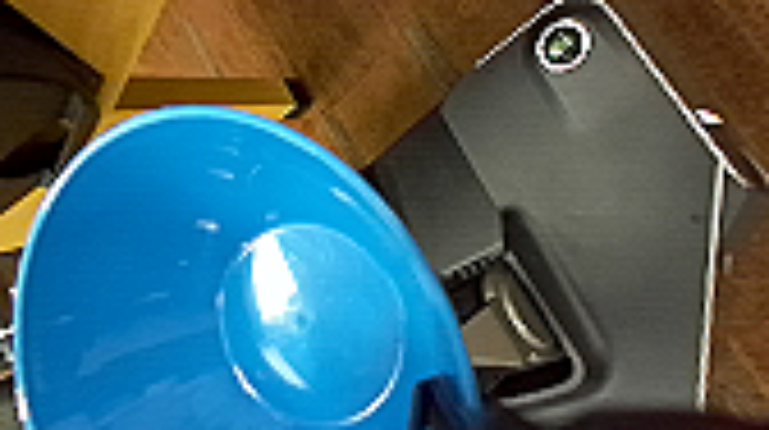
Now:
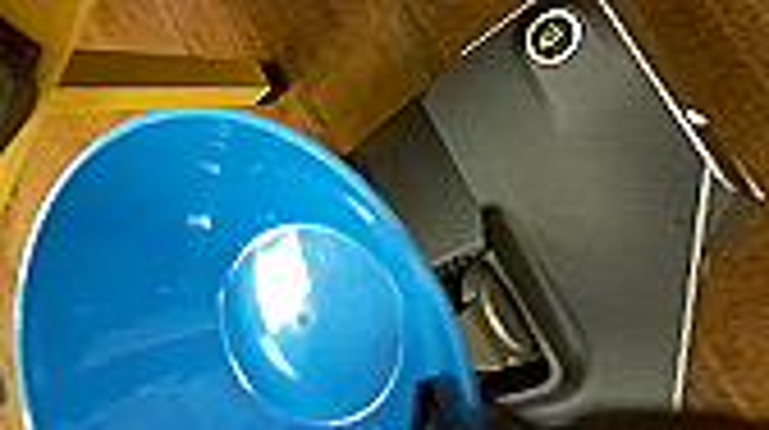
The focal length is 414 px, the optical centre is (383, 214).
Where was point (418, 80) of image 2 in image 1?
[437, 91]
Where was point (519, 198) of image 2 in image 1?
[537, 201]
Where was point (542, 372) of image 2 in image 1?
[565, 371]
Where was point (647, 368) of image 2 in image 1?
[670, 364]
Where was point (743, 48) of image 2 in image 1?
[760, 46]
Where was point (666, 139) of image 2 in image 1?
[677, 138]
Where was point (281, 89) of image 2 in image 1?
[305, 104]
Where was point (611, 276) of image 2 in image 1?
[630, 274]
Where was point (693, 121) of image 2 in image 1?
[703, 120]
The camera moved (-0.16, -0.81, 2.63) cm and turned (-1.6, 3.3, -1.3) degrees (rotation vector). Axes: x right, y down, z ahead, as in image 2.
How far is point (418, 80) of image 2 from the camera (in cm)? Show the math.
Same point in image 1: (437, 91)
Lens distortion: small
Without the rotation = (437, 91) rotated by (1.6, -3.3, 1.3) degrees = (416, 80)
Shift in x = 416 − 418 = -2 px, too small to triangulate
Depth by eye ≈ 85.0 cm
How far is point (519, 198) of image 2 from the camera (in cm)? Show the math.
Same point in image 1: (537, 201)
Lens distortion: small
Without the rotation = (537, 201) rotated by (1.6, -3.3, 1.3) degrees = (511, 193)
Shift in x = 511 − 519 = -8 px, too small to triangulate
Depth by eye ≈ 49.5 cm
